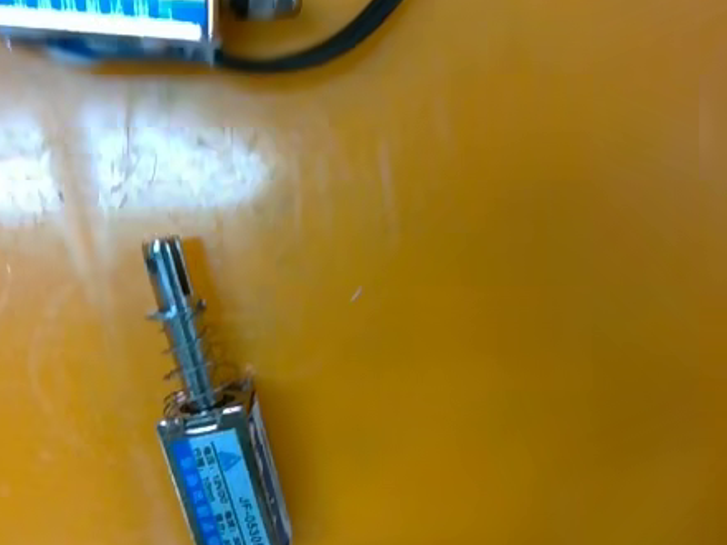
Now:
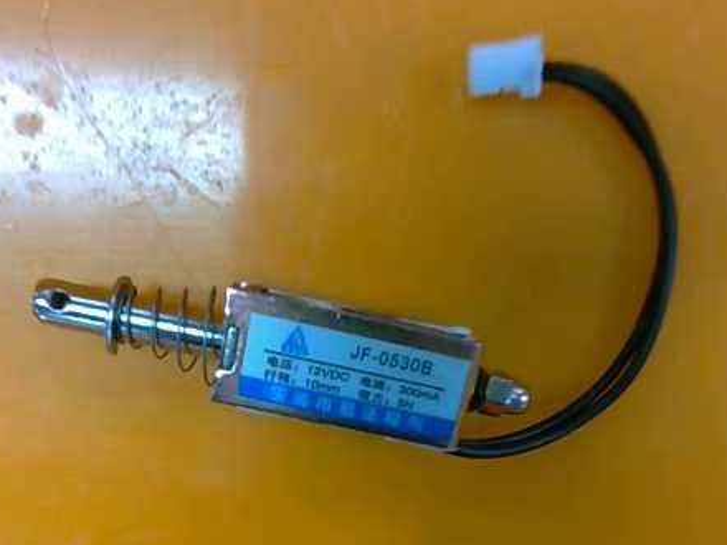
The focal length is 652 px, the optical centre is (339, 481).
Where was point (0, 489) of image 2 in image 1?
out of view
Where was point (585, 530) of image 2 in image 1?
[415, 173]
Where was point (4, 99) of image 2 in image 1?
out of view
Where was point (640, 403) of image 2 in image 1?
[441, 10]
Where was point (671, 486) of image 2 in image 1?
[495, 107]
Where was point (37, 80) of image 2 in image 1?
out of view
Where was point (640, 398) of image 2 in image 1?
[440, 4]
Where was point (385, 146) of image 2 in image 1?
out of view
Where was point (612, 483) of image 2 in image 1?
[431, 112]
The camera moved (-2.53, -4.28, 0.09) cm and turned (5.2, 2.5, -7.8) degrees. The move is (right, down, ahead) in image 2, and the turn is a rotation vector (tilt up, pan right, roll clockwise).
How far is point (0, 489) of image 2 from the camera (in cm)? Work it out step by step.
Same point in image 1: out of view, so can't triangulate
Estimated depth ≈ 9.3 cm
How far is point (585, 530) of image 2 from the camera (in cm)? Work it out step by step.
Same point in image 1: (415, 173)
Lens distortion: small
Without the rotation = (415, 173) rotated by (-5.2, -2.5, 7.8) degrees = (420, 254)
Disparity in y = 254 - 530 = -276 px
Pixels from centre = 254 - 481 = -227 px
Depth = (focal length * move down - pixels from centre * move ahead) / disparity = (652 * (-4.28) - (-227) * 0.09) / (-276) = (-2790.56 - (-20.43)) / (-276) = -2770.13 / (-276) = 10.0 cm
